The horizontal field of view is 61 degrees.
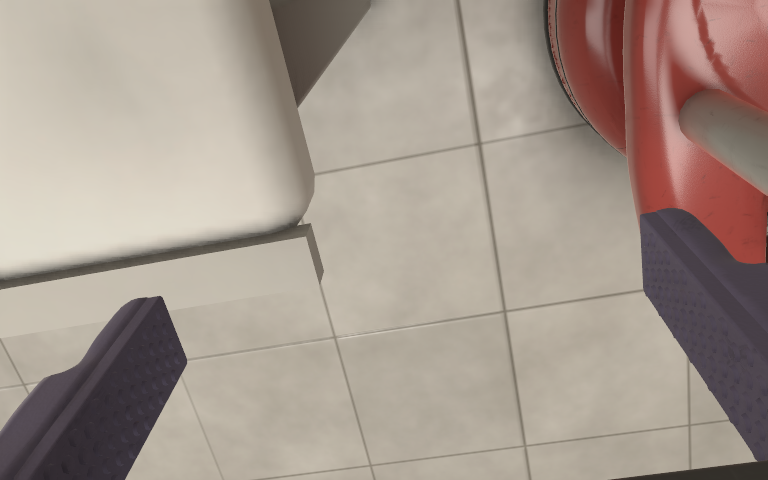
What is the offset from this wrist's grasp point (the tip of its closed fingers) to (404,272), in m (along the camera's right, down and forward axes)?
(0.031, 0.042, 0.926)

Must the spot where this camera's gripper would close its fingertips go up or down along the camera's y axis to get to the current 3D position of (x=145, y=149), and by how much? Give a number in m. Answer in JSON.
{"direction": "up", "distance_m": 0.043}

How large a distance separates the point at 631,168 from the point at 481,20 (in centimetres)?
36.0

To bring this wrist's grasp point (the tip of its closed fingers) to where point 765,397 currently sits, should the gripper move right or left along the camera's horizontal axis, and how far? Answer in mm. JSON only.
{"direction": "right", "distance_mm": 52}

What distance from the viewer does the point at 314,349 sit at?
3.772 ft

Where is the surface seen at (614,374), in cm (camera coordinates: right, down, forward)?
(40.8, 23.8, 114.3)

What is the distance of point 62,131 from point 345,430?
1081 mm

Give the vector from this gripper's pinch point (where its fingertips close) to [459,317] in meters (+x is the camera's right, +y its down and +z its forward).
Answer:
(0.126, 0.121, 0.957)

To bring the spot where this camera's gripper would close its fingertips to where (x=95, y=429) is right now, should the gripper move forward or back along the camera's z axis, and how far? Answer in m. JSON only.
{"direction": "back", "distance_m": 0.033}

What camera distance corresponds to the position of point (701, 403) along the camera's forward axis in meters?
1.161

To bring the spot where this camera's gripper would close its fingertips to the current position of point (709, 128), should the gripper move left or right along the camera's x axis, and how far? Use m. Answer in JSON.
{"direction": "right", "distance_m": 0.271}

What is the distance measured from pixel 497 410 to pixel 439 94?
59.2 centimetres

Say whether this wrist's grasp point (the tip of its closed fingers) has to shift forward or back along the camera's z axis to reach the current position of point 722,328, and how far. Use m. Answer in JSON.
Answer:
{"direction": "back", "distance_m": 0.049}

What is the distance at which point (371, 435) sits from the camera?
4.019 feet

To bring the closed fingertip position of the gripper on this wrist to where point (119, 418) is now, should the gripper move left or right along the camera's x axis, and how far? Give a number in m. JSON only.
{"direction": "left", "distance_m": 0.055}

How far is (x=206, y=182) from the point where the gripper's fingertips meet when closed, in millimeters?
102

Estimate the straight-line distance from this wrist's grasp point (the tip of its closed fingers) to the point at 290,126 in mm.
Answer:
102

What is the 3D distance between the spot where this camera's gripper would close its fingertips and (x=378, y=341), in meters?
0.999

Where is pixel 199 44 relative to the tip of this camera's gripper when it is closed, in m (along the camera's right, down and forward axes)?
(-0.062, -0.074, 0.052)

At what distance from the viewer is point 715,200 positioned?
63.9 centimetres
